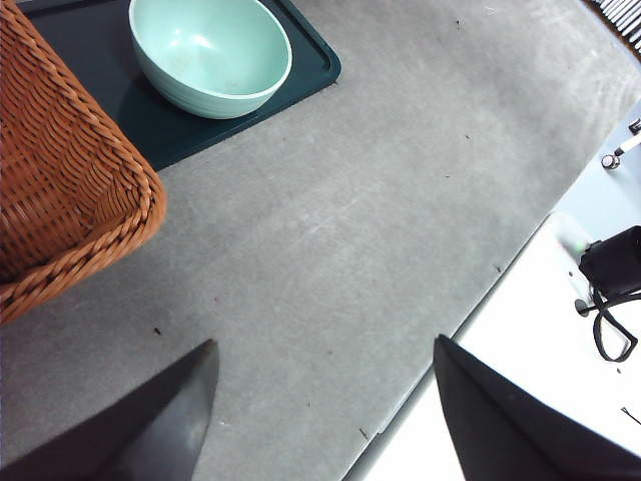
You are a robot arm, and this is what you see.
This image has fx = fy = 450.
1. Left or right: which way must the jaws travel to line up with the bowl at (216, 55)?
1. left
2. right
1
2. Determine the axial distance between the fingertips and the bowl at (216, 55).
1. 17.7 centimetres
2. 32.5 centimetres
2
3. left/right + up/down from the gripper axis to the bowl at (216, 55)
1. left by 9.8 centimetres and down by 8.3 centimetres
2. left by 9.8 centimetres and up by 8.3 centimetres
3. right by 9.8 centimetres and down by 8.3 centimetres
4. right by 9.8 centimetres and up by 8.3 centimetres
2
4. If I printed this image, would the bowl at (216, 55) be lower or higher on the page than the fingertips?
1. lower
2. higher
2
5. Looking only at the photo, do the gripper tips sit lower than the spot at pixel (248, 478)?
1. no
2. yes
1
